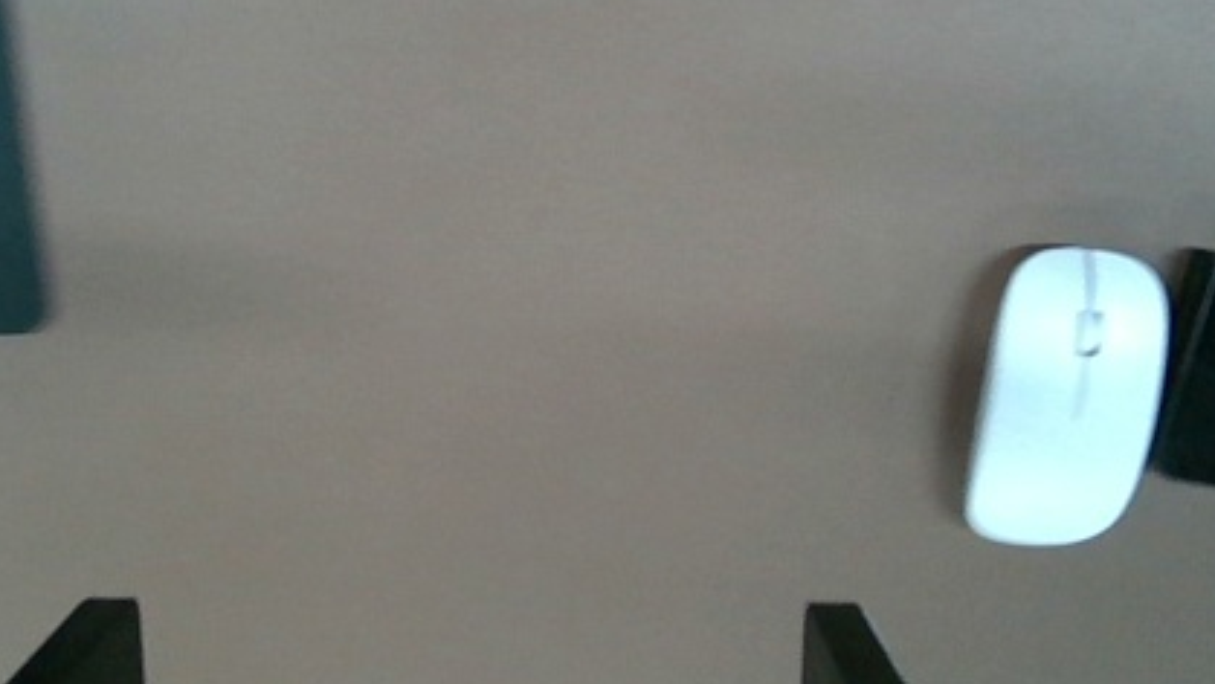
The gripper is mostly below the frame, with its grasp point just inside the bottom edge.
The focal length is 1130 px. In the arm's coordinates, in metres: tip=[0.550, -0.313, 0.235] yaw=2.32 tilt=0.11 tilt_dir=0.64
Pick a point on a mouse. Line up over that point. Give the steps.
Mouse: pixel (1085, 314)
Where the gripper would land: (521, 276)
Offset right in the image ≈ 0.191 m
Offset up in the image ≈ -0.011 m
Image right, in the arm's axes = (cos(yaw), sin(yaw)) = (cos(2.32), sin(2.32)) = (-0.681, 0.732)
Image up, in the arm's axes = (-sin(yaw), cos(yaw)) = (-0.732, -0.681)
Move = offset right · image right + offset up · image up = 0.191 · (-0.681, 0.732) + (-0.011) · (-0.732, -0.681) = (-0.122, 0.147) m
Goal = tip + move = (0.550, -0.313) + (-0.122, 0.147) = (0.428, -0.166) m
Length of the move = √((-0.122)² + 0.147²) = 0.191 m
Lined up before the move (within 0.02 m)? 0.191 ≥ 0.02, so no
